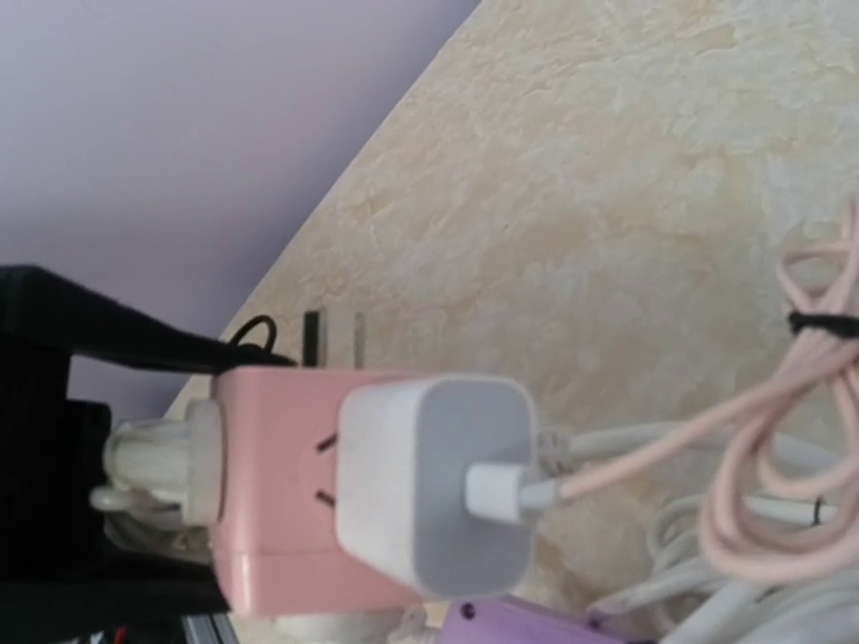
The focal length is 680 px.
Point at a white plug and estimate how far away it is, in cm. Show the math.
Position in the image: (412, 439)
Opposite edges: (433, 597), (436, 377)
Apparent size = √((436 - 433)² + (597 - 377)²) = 220 px
Physical size ≈ 4.1 cm
Depth = focal length × physical size / apparent size = 680 × 4.1 / 220 = 12.7 cm
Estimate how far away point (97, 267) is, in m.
0.641
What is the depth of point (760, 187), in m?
0.336
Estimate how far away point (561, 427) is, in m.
0.345
